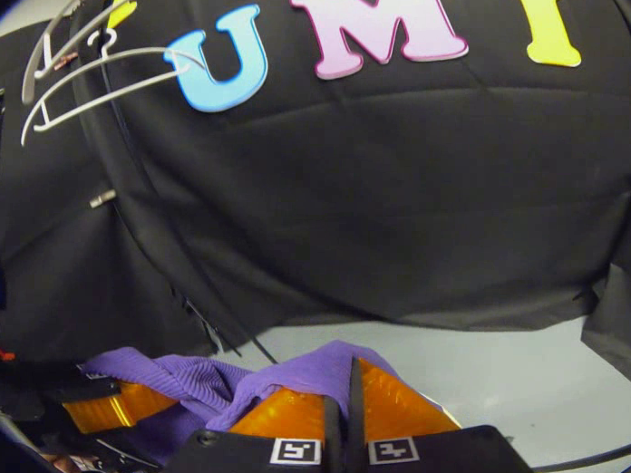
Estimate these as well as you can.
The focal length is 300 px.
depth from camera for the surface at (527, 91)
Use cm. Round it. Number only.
45
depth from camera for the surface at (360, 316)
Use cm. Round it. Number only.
105
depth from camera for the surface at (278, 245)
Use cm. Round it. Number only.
90
